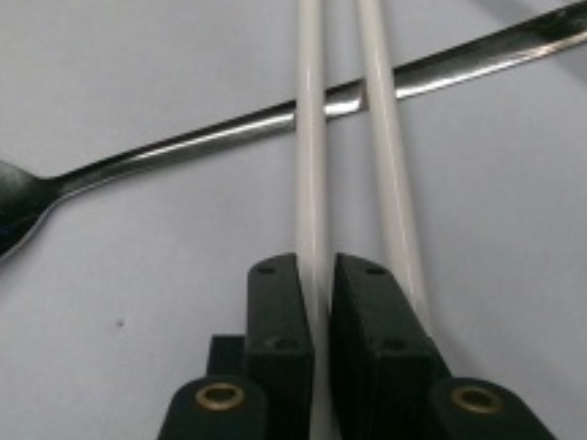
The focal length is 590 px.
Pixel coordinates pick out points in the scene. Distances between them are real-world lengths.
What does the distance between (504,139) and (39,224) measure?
0.098m

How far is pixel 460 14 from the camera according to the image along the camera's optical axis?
14.5cm

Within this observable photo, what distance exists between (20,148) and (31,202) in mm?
16

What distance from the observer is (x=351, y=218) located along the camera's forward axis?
10.3cm

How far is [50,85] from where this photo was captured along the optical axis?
131 mm

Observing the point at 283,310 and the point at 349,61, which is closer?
the point at 283,310

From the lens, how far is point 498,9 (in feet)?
0.480

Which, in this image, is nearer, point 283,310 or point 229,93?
point 283,310

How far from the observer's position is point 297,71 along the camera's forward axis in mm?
135

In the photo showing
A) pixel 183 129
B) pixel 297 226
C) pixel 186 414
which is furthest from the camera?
pixel 183 129

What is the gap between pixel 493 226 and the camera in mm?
120

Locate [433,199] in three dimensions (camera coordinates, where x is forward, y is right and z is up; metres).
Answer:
(0.122, 0.028, 0.004)

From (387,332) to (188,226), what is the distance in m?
0.056

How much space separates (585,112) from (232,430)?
11.0cm

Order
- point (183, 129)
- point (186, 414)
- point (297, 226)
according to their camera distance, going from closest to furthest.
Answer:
point (186, 414)
point (297, 226)
point (183, 129)

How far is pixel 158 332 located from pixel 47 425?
2.5cm

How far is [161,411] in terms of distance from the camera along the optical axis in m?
0.103

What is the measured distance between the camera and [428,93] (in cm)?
13.4

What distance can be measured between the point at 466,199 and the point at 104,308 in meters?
0.075

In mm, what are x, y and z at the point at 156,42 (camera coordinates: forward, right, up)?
(138, -32, 41)

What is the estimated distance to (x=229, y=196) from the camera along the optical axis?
0.121m

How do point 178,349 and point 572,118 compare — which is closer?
point 178,349

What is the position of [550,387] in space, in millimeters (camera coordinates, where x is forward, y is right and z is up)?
(107, 46, -30)
